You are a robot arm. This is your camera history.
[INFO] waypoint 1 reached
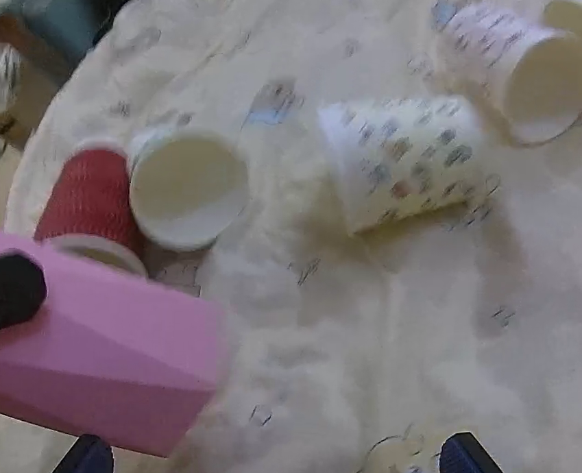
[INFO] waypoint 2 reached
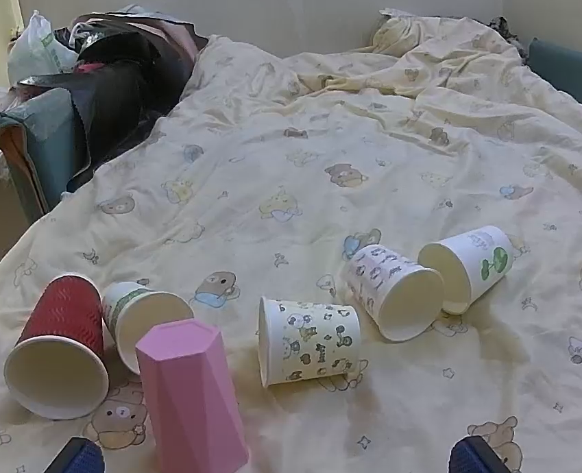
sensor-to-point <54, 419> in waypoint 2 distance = 28.3 cm
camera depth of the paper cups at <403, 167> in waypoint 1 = 17.9 cm
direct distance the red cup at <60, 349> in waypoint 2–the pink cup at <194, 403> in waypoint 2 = 12.3 cm
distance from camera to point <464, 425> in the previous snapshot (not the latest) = 14.8 cm
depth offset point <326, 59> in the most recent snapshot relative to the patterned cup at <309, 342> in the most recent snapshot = 106.2 cm
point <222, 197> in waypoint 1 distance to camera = 25.5 cm
